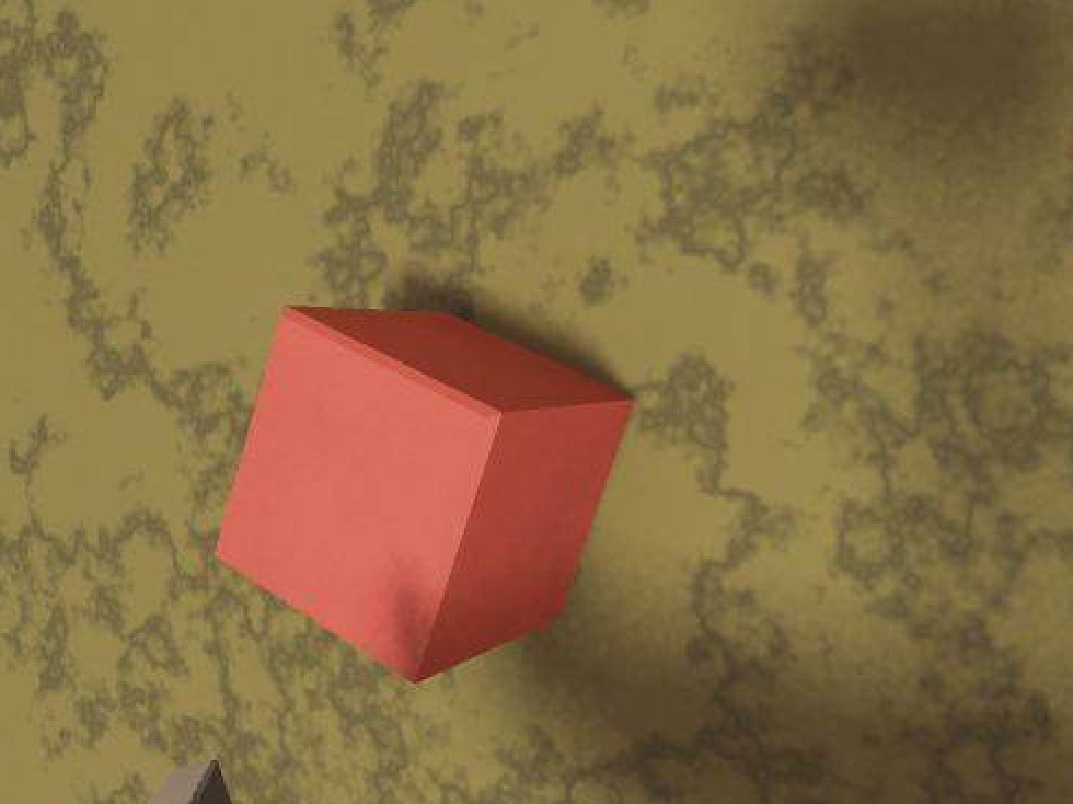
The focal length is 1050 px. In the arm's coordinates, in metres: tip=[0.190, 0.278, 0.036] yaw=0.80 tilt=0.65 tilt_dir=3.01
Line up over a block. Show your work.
Block: at (419, 483)
Going straight down, the gripper lands at: (862, 627)
Error right in the picture ≈ -0.061 m
Error up in the picture ≈ 0.028 m
Picture right, in the arm's axes = (cos(yaw), sin(yaw)) = (cos(0.80), sin(0.80)) = (0.697, 0.717)
Picture up, in the arm's axes = (-sin(yaw), cos(yaw)) = (-0.717, 0.697)
Move = error right × picture right + error up × picture up = -0.061 × (0.697, 0.717) + 0.028 × (-0.717, 0.697) = (-0.063, -0.024) m
Goal = tip + move = (0.190, 0.278) + (-0.063, -0.024) = (0.127, 0.254) m
Distance to move = √((-0.063)² + (-0.024)²) = 0.067 m
Lined up before moving (within 0.02 m)? 0.067 ≥ 0.02, so no
